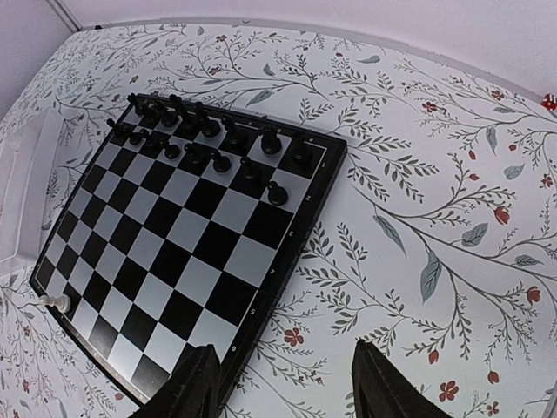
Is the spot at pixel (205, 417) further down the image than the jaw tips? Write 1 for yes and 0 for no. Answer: 1
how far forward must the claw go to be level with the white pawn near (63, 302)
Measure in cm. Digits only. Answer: 11
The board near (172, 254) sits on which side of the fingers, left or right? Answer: left
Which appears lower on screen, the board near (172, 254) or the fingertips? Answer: the fingertips
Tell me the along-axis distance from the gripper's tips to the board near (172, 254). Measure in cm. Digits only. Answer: 14
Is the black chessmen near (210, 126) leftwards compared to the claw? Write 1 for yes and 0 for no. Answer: 1
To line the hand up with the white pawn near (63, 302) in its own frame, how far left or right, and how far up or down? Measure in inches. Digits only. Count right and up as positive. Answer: (-9, -4)
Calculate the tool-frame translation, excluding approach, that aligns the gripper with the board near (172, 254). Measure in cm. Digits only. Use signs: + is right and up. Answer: (-9, -5)
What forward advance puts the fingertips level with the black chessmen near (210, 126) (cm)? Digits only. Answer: 22
